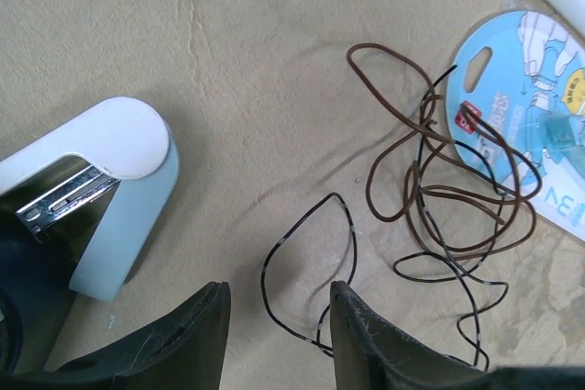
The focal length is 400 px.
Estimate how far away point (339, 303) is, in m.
0.118
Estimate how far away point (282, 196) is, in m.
0.166
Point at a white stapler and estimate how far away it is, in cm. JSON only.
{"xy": [116, 135], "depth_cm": 12.2}
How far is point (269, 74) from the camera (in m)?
0.157
